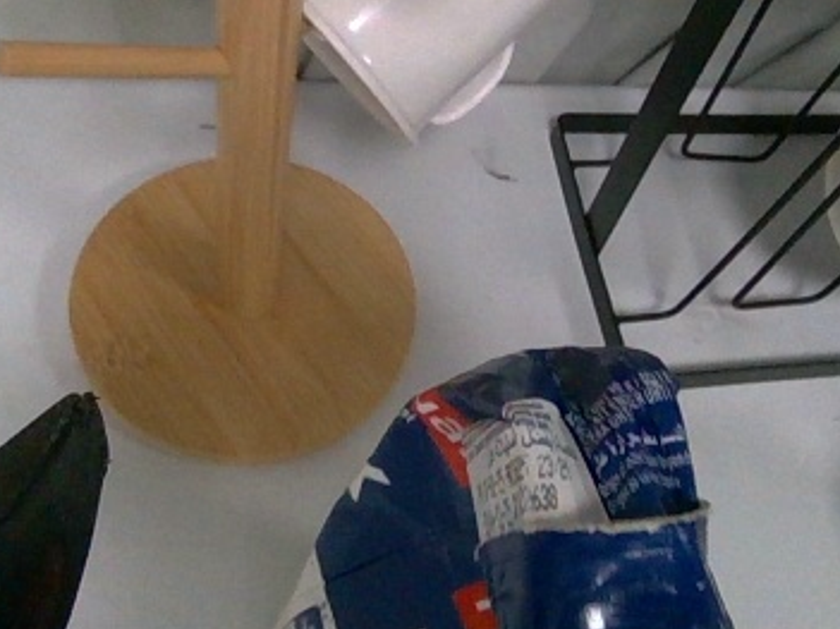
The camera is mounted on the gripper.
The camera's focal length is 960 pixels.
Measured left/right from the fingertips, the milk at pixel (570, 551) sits 0.5 in to the right.
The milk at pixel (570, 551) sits 4.7 in from the camera.
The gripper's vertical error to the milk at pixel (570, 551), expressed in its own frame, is 1.1 in down.
